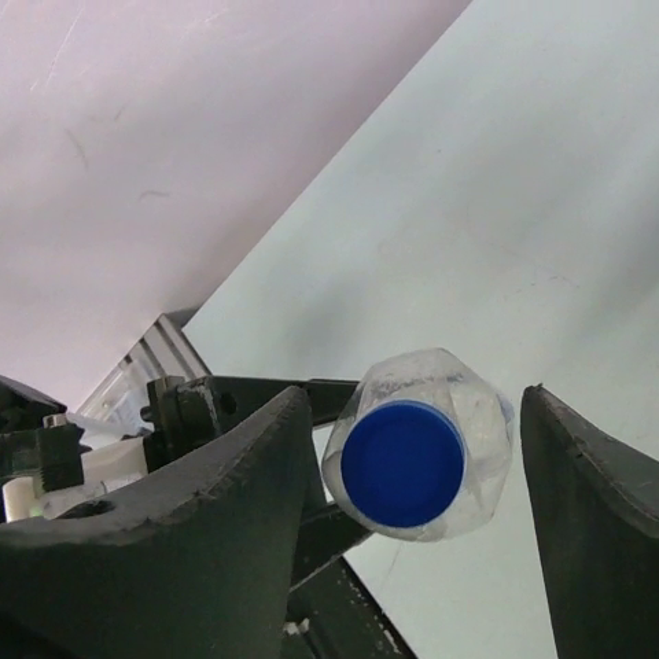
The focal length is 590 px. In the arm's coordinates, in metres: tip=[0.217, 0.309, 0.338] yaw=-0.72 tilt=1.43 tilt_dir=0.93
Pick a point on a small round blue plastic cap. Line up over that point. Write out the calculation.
Small round blue plastic cap: at (401, 463)
Going straight down, the gripper lands at: (413, 401)
Gap right in the image ≈ 0.000 m
Gap up in the image ≈ -0.018 m
Image right, in the arm's axes = (cos(yaw), sin(yaw)) = (cos(-0.72), sin(-0.72)) = (0.752, -0.659)
Image up, in the arm's axes = (-sin(yaw), cos(yaw)) = (0.659, 0.752)
Move = gap right × image right + gap up × image up = 0.000 × (0.752, -0.659) + (-0.018) × (0.659, 0.752) = (-0.012, -0.014) m
Goal = tip + move = (0.217, 0.309) + (-0.012, -0.014) = (0.205, 0.295) m
Length of the move = √((-0.012)² + (-0.014)²) = 0.018 m
Already lined up (within 0.02 m)? 0.018 < 0.02, so yes
